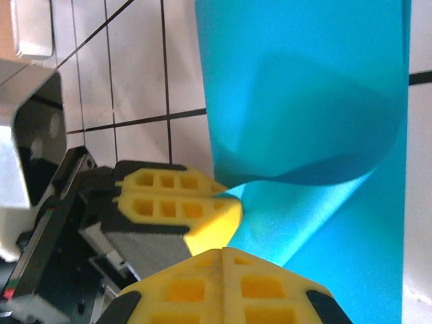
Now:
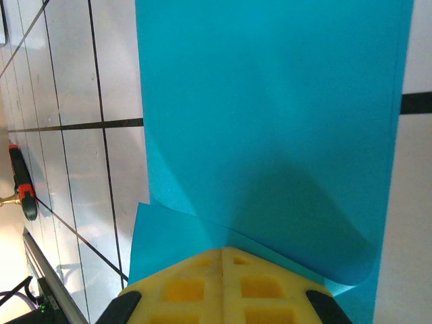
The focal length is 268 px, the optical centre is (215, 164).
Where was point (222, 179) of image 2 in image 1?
[294, 145]
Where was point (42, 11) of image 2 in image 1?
[104, 27]
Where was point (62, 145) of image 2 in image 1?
[113, 141]
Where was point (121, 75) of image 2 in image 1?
[192, 74]
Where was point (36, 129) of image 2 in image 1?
[81, 131]
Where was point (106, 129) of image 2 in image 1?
[172, 121]
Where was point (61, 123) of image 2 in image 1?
[114, 122]
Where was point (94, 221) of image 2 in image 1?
hidden
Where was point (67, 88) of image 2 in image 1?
[127, 90]
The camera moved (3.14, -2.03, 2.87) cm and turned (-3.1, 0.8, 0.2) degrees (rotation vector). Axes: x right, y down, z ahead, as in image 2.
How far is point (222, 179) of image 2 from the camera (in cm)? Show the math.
In image 1: (294, 145)
Lens distortion: small
With the camera's turn undone = (294, 145) rotated by (3.1, -0.8, -0.2) degrees = (290, 130)
Parallax in x = 290 - 222 = 68 px
Pixels from centre = 290 - 215 = 75 px
Depth = (focal length · move right - pixels from centre · move ahead) / parallax = (268 · 3.14 - 75 · 2.87) / 68 = (841.52 - 215.25) / 68 = 626.27 / 68 = 9.2 cm
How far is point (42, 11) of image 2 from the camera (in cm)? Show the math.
In image 1: (104, 27)
Lens distortion: small
With the camera's turn undone = (104, 27) rotated by (3.1, -0.8, -0.2) degrees = (96, 8)
Parallax in x = 96 - 42 = 54 px
Pixels from centre = 96 - 215 = -119 px
Depth = (focal length · move right - pixels from centre · move ahead) / parallax = (268 · 3.14 - (-119) · 2.87) / 54 = (841.52 - (-341.53)) / 54 = 1183.05 / 54 = 21.9 cm
